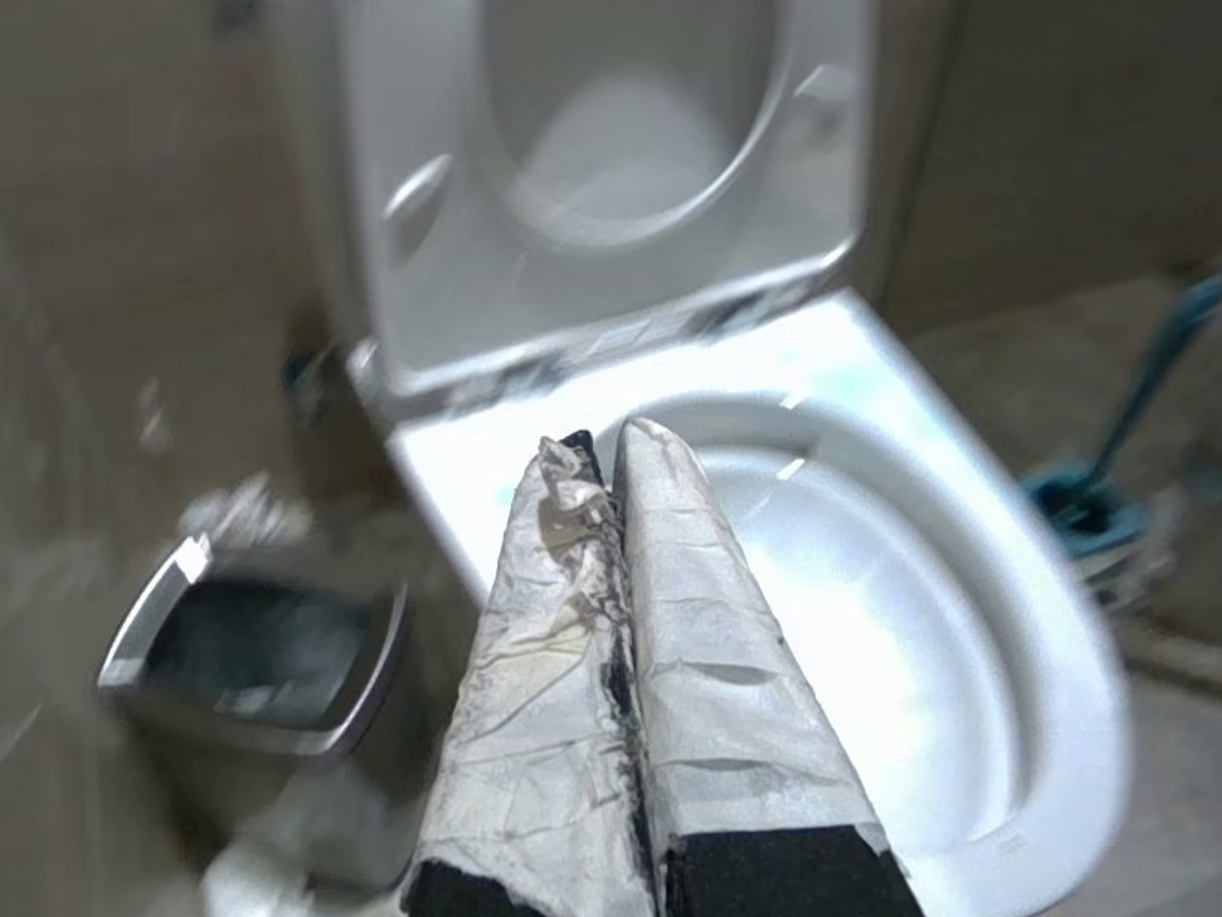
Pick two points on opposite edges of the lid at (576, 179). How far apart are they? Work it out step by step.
True size ~ 42.0 cm
Edges: (304, 179), (861, 179)
Apparent size = 861 - 304 = 557 px
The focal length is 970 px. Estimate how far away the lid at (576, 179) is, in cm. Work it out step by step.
Distance from the camera = focal length * true size / apparent size = 970 * 42.0 / 557 = 73.1 cm
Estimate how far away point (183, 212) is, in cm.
95.7
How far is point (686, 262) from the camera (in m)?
0.74
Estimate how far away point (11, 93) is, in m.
0.83
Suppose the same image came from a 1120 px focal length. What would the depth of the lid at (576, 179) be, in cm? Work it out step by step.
Distance from the camera = focal length * true size / apparent size = 1120 * 42.0 / 557 = 84.5 cm
